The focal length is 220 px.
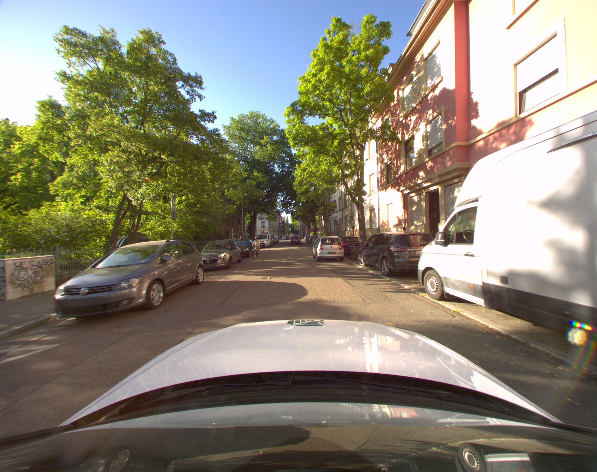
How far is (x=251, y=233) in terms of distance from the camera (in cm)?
5726

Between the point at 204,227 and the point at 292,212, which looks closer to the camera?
the point at 204,227

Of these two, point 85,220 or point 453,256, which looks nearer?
point 453,256

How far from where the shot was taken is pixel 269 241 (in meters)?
31.6

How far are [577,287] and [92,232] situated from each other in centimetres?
1533

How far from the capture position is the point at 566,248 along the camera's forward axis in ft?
8.72

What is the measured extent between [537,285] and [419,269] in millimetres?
2953

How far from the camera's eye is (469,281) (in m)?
4.19

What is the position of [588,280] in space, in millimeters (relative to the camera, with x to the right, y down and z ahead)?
(3140, 494, 2452)

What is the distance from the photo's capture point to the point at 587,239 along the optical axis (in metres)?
2.46

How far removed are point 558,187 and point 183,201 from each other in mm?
17633

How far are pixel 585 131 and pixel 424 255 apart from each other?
3.61 metres

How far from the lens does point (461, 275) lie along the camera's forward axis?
4.42m

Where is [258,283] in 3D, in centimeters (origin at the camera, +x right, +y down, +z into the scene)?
(-146, 159, 732)

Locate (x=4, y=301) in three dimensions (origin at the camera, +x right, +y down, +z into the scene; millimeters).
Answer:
(-7516, 1658, 5639)

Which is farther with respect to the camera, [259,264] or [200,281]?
[259,264]

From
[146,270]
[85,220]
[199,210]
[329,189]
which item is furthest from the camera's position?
[329,189]

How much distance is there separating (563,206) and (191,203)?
2128cm

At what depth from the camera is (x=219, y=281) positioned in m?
8.00

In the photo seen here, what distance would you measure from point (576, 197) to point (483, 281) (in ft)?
5.76

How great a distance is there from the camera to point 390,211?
16.8 m

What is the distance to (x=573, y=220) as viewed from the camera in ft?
8.40

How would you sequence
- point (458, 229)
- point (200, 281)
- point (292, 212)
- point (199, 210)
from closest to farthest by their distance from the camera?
point (458, 229), point (200, 281), point (199, 210), point (292, 212)
